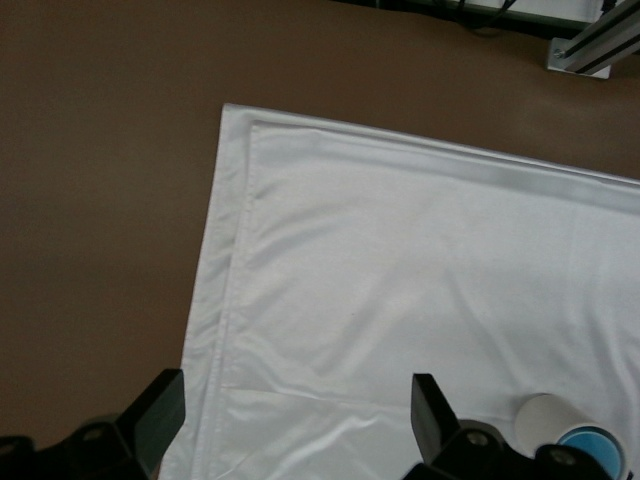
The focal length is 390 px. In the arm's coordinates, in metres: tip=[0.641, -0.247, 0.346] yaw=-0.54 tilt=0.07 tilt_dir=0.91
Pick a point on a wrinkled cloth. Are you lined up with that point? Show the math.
Wrinkled cloth: at (372, 257)
Going straight down, the gripper lands at: (314, 285)
Offset right in the image ≈ 0.077 m
Offset up in the image ≈ 0.035 m
Image right, in the arm's axes = (cos(yaw), sin(yaw)) = (cos(-0.54), sin(-0.54)) = (0.858, -0.514)
Image up, in the arm's axes = (-sin(yaw), cos(yaw)) = (0.514, 0.858)
Move = offset right × image right + offset up × image up = 0.077 × (0.858, -0.514) + 0.035 × (0.514, 0.858) = (0.084, -0.010) m
New position = tip + move = (0.641, -0.247) + (0.084, -0.010) = (0.725, -0.257) m
Length of the move = √(0.084² + (-0.010)²) = 0.085 m
Lined up (within 0.02 m)? 0.085 ≥ 0.02, so no
